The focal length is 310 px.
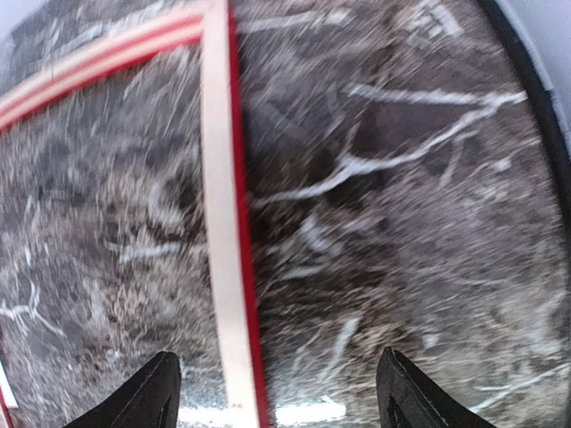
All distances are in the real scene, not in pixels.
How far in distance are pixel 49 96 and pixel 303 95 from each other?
0.764 ft

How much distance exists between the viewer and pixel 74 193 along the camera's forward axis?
0.19 metres

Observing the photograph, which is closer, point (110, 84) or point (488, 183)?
point (488, 183)

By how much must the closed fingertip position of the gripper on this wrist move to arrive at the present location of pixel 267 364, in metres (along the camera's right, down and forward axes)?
(-0.006, 0.031, 0.063)

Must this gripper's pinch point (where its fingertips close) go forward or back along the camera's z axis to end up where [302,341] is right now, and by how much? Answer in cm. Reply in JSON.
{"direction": "forward", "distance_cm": 6.1}

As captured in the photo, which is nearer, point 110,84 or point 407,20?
point 407,20

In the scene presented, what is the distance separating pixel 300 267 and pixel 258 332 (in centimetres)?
4.3

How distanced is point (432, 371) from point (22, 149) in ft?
1.20

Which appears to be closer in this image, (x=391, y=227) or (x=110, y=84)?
(x=391, y=227)

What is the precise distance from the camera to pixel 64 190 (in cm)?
19.7

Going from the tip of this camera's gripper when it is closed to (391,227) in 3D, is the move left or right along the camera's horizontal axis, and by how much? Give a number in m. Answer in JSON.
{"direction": "right", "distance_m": 0.059}

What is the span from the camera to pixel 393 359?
0.269 ft

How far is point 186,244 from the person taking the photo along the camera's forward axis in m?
0.17

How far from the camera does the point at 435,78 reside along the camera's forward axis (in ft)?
0.50

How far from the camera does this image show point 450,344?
138 mm

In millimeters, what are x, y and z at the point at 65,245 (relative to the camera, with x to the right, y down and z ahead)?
(-159, 23, 192)

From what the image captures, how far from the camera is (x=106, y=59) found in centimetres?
20.2

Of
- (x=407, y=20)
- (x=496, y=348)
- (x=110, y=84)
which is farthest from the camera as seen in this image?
(x=110, y=84)

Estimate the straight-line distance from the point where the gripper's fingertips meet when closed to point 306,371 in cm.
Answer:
7.0

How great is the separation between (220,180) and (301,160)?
0.146 feet

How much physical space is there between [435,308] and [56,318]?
0.27 metres

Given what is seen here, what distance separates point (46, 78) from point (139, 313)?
0.23 metres

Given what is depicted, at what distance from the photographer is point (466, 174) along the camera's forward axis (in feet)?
0.48

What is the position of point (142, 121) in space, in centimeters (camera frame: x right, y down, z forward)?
(-9.1, -6.3, 18.7)

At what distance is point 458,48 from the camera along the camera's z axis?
0.15 meters

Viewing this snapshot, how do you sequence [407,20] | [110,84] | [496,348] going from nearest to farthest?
[496,348] < [407,20] < [110,84]

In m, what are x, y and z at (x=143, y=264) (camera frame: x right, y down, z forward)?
(-0.083, 0.031, 0.176)
